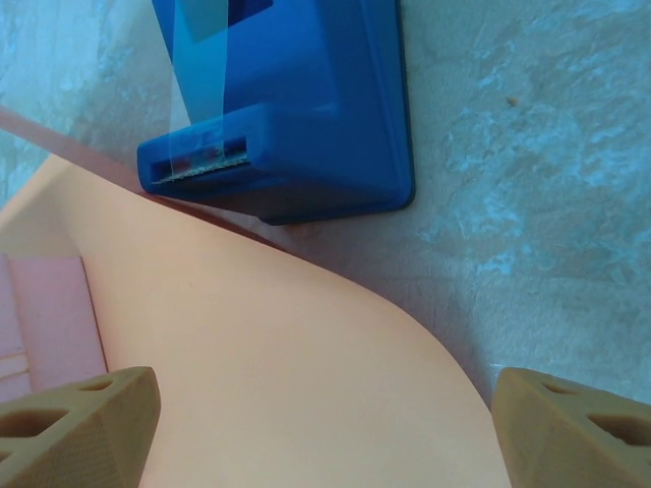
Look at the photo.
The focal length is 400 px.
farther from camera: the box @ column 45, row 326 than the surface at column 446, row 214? Yes.
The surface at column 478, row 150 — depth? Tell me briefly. It's about 12.3 centimetres away.
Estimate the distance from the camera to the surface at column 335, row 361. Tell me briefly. 15.0 centimetres, roughly.
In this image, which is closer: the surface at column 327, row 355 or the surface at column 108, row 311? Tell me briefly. The surface at column 327, row 355 is nearer the lens.
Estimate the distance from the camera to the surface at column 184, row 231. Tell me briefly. About 19.2 centimetres from the camera.
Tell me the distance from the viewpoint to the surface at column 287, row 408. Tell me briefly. It's 16.2 centimetres away.
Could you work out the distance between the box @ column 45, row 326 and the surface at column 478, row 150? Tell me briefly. Around 21.7 centimetres, point to point.
